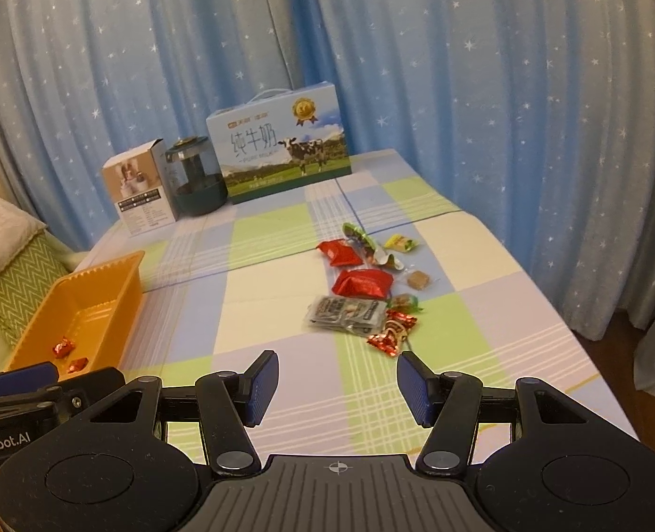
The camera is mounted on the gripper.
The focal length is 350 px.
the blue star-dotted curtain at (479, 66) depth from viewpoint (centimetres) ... 71.6
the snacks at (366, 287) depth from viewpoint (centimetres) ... 39.9
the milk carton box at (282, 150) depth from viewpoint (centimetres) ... 70.6
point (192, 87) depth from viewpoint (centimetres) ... 86.9
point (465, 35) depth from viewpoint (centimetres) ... 67.8
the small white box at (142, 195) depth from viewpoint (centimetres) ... 70.5
